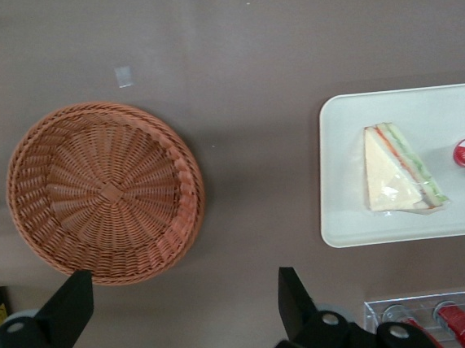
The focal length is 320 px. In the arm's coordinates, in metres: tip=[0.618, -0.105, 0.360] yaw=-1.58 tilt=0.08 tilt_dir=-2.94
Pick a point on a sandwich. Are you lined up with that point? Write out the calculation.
Sandwich: pixel (402, 184)
Where the gripper would land: (194, 136)
Gap right in the picture ≈ 0.302 m
Gap up in the picture ≈ -0.060 m
Picture right, in the arm's axes = (cos(yaw), sin(yaw)) = (cos(-1.58), sin(-1.58)) = (-0.009, -1.000)
Picture up, in the arm's axes = (-sin(yaw), cos(yaw)) = (1.000, -0.009)
Move = gap right × picture right + gap up × picture up = 0.302 × (-0.009, -1.000) + (-0.060) × (1.000, -0.009) = (-0.063, -0.301) m
New position = tip + move = (0.618, -0.105) + (-0.063, -0.301) = (0.555, -0.406) m
Distance to move = √((-0.063)² + (-0.301)²) = 0.308 m
Lined up (within 0.02 m)? 0.308 ≥ 0.02, so no
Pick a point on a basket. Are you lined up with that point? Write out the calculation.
Basket: pixel (105, 189)
Where the gripper would land: (194, 136)
Gap right in the picture ≈ -0.146 m
Gap up in the picture ≈ -0.083 m
Picture right, in the arm's axes = (cos(yaw), sin(yaw)) = (cos(-1.58), sin(-1.58)) = (-0.009, -1.000)
Picture up, in the arm's axes = (-sin(yaw), cos(yaw)) = (1.000, -0.009)
Move = gap right × picture right + gap up × picture up = -0.146 × (-0.009, -1.000) + (-0.083) × (1.000, -0.009) = (-0.082, 0.147) m
New position = tip + move = (0.618, -0.105) + (-0.082, 0.147) = (0.536, 0.042) m
Distance to move = √((-0.082)² + 0.147²) = 0.168 m
Lined up (within 0.02 m)? 0.168 ≥ 0.02, so no
